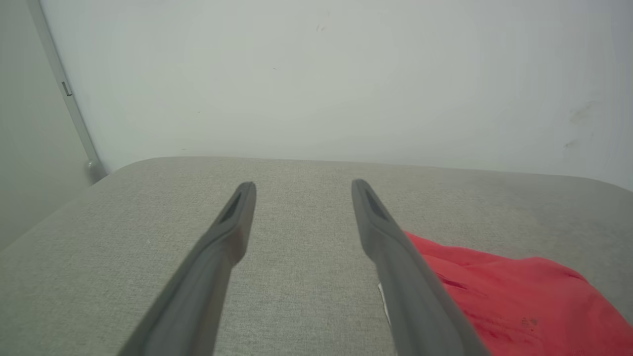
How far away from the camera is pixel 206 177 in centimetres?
42.2

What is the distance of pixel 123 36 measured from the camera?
22.15 inches

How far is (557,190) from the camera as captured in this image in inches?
16.97

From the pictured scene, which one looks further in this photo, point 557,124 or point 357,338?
point 557,124

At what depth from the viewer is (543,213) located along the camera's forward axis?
360 millimetres

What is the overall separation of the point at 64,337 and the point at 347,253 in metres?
0.269

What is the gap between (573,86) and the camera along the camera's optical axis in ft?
1.935

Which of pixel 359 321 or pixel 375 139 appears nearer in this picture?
pixel 359 321

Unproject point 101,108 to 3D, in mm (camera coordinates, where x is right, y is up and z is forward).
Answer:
(-591, 169, 654)

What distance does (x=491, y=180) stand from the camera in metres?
0.457

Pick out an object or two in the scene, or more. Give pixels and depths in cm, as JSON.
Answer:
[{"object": "grey rail", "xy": [64, 93], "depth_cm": 60.6}, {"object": "garment", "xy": [499, 297], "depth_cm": 19.9}]

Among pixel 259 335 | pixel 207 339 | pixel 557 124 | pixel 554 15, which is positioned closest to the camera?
pixel 207 339

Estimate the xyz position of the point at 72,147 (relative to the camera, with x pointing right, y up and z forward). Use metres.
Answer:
(-0.671, 0.060, 0.647)

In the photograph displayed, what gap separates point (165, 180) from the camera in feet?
1.352

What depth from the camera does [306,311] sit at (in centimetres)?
22.0

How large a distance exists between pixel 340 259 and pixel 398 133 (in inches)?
18.98

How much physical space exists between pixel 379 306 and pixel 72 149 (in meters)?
0.865

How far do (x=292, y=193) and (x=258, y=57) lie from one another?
1.241 feet
